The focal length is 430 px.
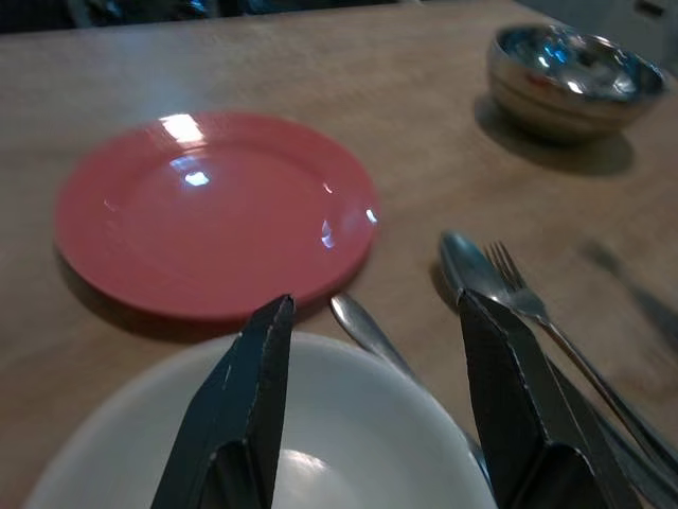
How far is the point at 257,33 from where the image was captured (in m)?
0.503

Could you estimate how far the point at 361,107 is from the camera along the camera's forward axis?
406mm

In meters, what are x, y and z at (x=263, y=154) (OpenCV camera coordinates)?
(-0.060, -0.074, 0.319)

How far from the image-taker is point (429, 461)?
0.529ft

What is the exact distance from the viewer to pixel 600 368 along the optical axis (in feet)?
0.767

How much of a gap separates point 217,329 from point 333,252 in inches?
3.17

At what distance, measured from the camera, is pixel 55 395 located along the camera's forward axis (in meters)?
0.187

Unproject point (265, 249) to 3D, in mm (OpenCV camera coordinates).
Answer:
(-47, -3, 259)

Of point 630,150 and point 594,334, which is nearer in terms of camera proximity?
point 594,334

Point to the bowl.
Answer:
(318, 445)

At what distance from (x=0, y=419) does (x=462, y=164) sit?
331mm

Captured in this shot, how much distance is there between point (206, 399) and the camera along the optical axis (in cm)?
7.3

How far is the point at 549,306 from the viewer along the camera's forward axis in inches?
10.15

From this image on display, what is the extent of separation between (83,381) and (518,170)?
0.338 meters

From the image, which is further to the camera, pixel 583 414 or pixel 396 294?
pixel 396 294

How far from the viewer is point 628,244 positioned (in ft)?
1.021

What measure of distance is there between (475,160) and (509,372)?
1.027 feet

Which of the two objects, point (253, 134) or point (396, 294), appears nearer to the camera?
point (396, 294)
